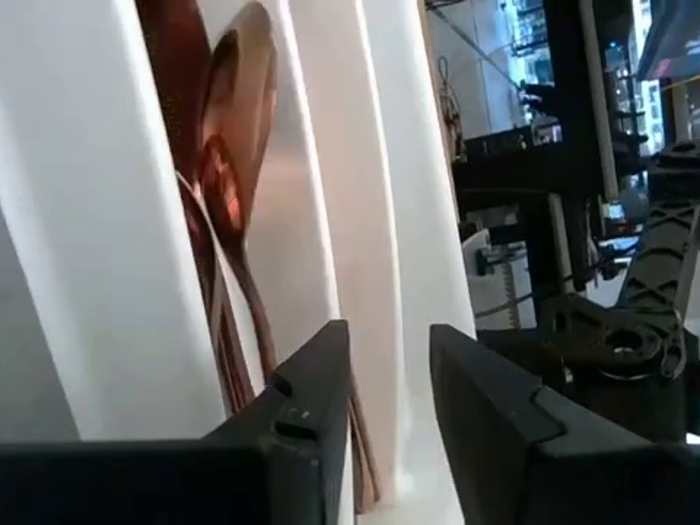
* **depth difference (the surface at x=506, y=212 farther than the surface at x=385, y=301):** 60.0 cm
* **depth difference (the surface at x=428, y=191 farther than the surface at x=489, y=411):** 18.3 cm
* **depth difference (the surface at x=451, y=229 farther than the surface at x=334, y=80):** 5.9 cm
* **the surface at x=489, y=411 to the surface at x=581, y=411 straight line:** 1.3 cm
